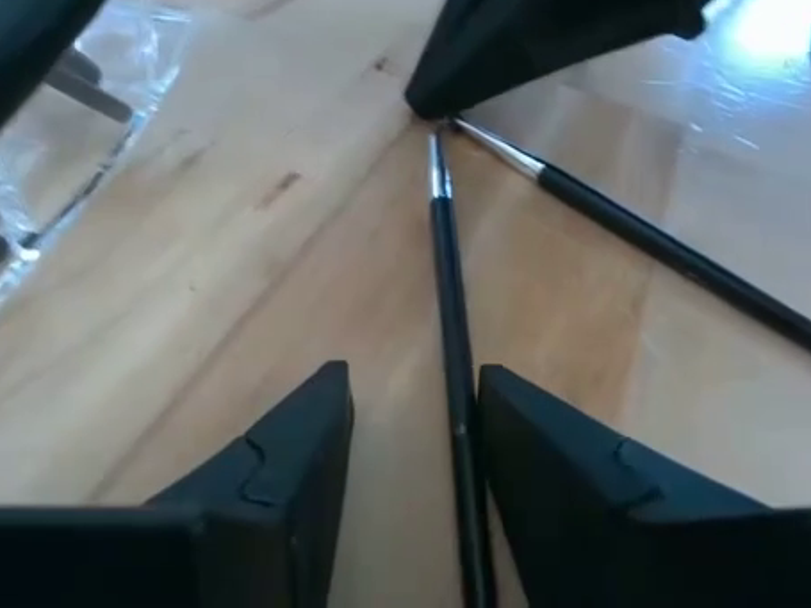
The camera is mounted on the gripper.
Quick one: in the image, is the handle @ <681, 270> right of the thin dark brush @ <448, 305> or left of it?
Right
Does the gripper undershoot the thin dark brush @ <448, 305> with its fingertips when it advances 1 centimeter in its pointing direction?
Yes
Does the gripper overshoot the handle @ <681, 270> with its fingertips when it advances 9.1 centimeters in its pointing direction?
Yes
